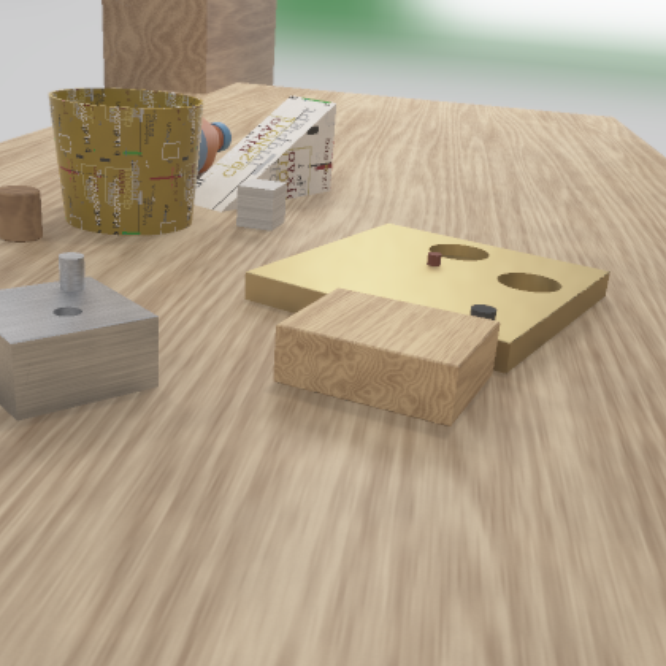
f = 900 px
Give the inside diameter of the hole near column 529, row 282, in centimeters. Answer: 4.2
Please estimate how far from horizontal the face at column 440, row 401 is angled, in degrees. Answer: 90
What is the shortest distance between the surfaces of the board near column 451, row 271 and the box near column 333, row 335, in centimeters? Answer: 0.8
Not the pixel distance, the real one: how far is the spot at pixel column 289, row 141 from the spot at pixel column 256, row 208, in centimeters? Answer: 13.0
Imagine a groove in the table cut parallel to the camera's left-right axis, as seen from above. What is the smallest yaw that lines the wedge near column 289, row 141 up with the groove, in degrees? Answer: 52
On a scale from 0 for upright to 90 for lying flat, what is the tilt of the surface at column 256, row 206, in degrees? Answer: 0
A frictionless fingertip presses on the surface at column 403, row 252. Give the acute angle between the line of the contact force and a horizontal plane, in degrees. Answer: 90
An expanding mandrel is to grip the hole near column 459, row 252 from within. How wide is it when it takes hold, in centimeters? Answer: 4.3
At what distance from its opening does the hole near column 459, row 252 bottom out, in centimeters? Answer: 0.9
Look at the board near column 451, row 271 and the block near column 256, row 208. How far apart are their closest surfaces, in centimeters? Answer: 8.7
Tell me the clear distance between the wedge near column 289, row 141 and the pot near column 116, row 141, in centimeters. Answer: 2.9
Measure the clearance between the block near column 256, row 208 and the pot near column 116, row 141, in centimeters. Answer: 3.2
